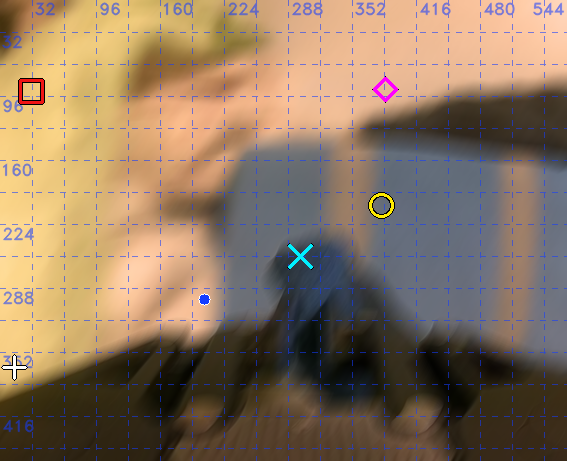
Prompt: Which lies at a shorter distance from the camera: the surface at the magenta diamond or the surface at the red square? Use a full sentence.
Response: Of the surface at the red square and the surface at the magenta diamond, the one nearer the lens is the surface at the red square.

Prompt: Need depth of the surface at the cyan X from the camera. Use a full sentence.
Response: The surface at the cyan X is at a depth of 15.1 centimetres.

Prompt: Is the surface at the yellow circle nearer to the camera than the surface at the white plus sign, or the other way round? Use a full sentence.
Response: Of the surface at the white plus sign and the surface at the yellow circle, nearest the camera position is the surface at the white plus sign.

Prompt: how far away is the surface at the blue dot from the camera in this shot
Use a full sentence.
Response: The camera sees the surface at the blue dot at a depth of 44.2 centimetres.

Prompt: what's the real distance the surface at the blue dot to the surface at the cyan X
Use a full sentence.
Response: distance from the surface at the blue dot to the surface at the cyan X is roughly 31.8 centimetres

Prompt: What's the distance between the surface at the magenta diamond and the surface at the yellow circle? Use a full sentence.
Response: Going straight from the surface at the magenta diamond to the surface at the yellow circle covers 39.3 centimetres.

